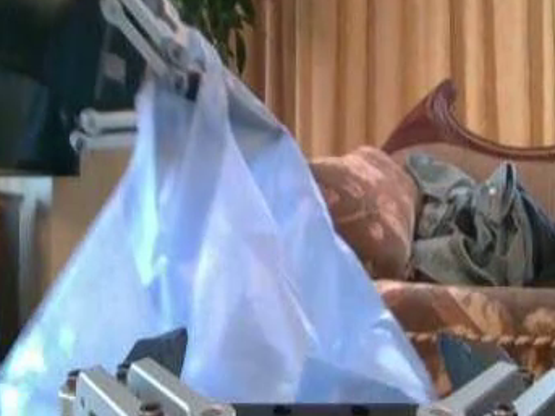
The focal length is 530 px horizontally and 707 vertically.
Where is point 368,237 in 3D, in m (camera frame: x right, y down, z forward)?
(0.187, 0.044, 1.084)

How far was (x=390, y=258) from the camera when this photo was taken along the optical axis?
3.643ft

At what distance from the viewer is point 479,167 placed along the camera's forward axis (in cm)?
165.1

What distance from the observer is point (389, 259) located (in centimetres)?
110.5

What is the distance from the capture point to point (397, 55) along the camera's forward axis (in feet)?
8.102

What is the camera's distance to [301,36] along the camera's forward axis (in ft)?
8.889

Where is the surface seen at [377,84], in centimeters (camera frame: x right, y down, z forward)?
(48.7, -44.8, 253.0)

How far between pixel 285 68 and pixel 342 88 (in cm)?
33.2

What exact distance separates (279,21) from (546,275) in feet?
6.055

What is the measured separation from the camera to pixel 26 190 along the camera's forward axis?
8.090 ft

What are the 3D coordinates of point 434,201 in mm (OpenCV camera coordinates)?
(445, -15, 1487)

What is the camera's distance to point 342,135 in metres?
2.632

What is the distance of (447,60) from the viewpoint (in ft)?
7.714

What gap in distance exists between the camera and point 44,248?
2.399 m
